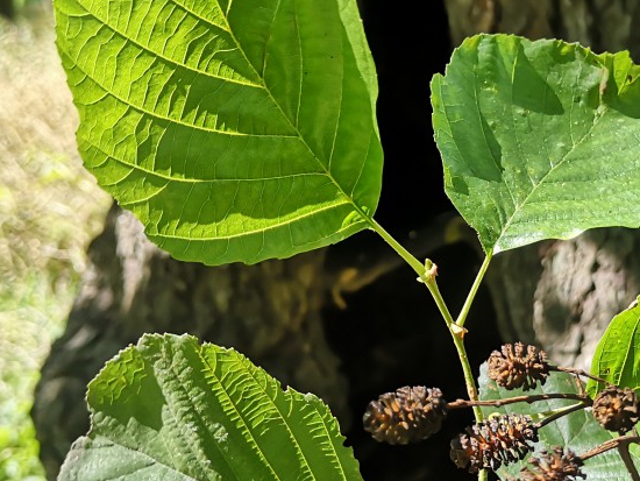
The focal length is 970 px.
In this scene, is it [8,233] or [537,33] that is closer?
[537,33]

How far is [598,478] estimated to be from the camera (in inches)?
21.2

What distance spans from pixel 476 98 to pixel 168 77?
170 millimetres

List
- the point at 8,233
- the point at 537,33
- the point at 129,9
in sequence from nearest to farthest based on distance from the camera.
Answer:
1. the point at 129,9
2. the point at 537,33
3. the point at 8,233

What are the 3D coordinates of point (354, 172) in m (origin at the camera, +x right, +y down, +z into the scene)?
(0.02, -0.04, 0.51)

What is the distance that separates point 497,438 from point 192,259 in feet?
0.65

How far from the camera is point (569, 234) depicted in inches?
19.9

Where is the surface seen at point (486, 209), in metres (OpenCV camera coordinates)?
(0.09, -0.02, 0.54)

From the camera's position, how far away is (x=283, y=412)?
1.59 feet

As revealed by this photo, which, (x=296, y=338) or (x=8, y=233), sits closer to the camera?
(x=296, y=338)

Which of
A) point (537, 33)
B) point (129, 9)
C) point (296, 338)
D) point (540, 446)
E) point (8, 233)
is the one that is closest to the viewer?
point (129, 9)

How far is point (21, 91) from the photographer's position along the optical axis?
6.75 m

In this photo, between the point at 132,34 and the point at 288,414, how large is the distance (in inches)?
7.9

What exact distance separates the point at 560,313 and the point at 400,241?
18.6 inches

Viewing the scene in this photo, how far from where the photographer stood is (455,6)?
1635 mm

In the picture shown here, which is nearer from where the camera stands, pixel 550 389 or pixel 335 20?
pixel 335 20

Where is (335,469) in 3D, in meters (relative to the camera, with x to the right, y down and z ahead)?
(0.01, 0.11, 0.49)

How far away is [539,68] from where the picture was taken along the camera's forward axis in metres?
0.54

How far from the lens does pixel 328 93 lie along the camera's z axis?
1.66ft

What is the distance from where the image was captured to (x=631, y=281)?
59.6 inches

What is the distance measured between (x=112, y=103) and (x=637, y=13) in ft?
3.90

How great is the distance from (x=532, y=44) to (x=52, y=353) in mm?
1687

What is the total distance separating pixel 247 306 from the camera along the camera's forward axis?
1.91 m
